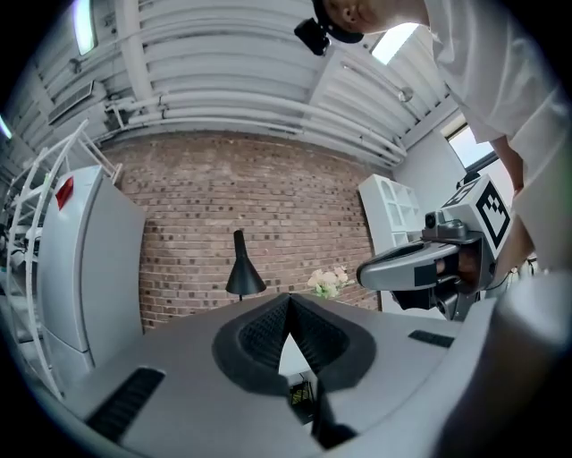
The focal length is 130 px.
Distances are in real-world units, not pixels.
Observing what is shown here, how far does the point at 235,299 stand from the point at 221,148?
1372 mm

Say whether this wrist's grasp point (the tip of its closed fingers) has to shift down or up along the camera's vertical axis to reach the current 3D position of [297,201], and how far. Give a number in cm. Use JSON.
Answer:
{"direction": "up", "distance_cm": 27.7}

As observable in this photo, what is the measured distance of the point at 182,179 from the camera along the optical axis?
97.1 cm

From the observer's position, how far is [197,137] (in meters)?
1.135

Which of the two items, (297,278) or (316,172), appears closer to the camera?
(297,278)

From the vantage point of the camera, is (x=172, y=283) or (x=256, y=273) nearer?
(x=256, y=273)

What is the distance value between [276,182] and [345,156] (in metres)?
1.260

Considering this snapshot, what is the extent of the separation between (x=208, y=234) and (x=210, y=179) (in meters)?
0.498

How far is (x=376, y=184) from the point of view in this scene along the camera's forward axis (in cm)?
125.1

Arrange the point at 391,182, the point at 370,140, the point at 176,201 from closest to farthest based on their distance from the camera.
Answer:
the point at 176,201 < the point at 391,182 < the point at 370,140

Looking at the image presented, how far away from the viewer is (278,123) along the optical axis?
1.286 m

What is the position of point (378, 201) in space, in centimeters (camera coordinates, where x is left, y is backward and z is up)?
(-96.1, -123.9, 24.9)

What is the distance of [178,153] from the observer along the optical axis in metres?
1.021

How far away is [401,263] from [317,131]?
180.4 cm

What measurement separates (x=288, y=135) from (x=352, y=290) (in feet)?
6.219

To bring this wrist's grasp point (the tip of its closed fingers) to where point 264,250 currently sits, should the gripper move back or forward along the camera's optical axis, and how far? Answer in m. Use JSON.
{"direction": "forward", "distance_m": 0.908}

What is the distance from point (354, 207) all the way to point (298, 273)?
1.010 metres

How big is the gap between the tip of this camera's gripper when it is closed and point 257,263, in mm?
922

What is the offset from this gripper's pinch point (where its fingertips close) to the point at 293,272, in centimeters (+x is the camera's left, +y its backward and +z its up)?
(-4.7, -92.3, -32.0)

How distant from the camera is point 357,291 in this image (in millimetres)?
1154

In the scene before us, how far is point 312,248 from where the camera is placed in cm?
114.5

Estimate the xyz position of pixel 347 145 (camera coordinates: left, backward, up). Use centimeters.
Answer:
(-82.5, -158.5, 109.3)

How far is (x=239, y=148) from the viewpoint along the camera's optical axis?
1.247m

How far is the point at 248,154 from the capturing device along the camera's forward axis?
1.252m

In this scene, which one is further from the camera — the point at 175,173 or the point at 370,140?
the point at 370,140

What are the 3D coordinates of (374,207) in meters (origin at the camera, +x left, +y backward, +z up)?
(-0.944, -1.299, 0.189)

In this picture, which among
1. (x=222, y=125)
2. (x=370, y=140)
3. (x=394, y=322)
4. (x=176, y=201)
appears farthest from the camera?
(x=370, y=140)
